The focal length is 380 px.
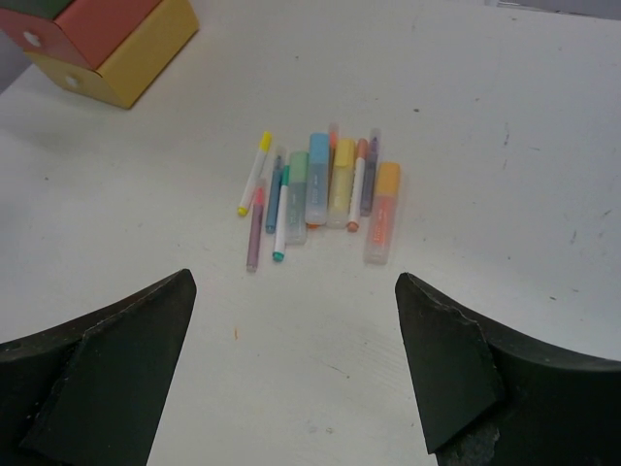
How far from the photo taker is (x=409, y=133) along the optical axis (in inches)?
18.07

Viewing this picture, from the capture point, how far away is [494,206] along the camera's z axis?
0.396 metres

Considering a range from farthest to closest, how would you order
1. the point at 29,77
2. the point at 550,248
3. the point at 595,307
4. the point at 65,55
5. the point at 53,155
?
the point at 29,77 → the point at 53,155 → the point at 65,55 → the point at 550,248 → the point at 595,307

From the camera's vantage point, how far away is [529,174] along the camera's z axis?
0.405 m

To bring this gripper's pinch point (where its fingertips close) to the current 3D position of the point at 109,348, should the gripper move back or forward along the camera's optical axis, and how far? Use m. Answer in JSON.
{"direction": "back", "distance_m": 0.062}

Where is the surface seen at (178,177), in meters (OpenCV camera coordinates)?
(-0.176, -0.082, 0.501)

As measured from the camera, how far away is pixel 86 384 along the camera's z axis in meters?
0.079

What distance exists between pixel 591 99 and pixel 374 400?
41.4 cm

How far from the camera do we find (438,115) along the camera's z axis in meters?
0.463

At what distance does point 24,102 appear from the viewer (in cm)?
64.9

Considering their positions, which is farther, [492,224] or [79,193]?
[79,193]

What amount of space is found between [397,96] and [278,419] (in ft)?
1.321

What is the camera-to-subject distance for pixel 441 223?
399mm

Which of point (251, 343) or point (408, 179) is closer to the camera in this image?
point (251, 343)

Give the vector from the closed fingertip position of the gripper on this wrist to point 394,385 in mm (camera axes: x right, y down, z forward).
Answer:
(81, 115, 189)

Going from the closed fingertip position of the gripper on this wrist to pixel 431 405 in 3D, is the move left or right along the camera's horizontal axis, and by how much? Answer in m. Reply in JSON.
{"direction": "right", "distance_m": 0.041}

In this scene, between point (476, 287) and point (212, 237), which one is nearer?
point (476, 287)

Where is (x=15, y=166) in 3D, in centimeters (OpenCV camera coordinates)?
(-45.5, -11.2, 57.8)

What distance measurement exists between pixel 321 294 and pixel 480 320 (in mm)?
298

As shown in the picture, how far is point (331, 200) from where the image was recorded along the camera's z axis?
0.423 metres

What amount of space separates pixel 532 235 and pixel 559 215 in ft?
0.120

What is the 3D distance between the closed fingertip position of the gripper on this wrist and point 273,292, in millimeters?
258

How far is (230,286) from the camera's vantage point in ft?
1.360

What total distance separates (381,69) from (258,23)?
0.791 ft

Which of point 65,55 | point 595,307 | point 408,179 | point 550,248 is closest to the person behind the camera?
point 595,307

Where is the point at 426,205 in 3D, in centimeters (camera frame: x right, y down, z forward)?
(12.5, -3.7, 41.2)

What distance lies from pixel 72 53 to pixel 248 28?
26.3 centimetres
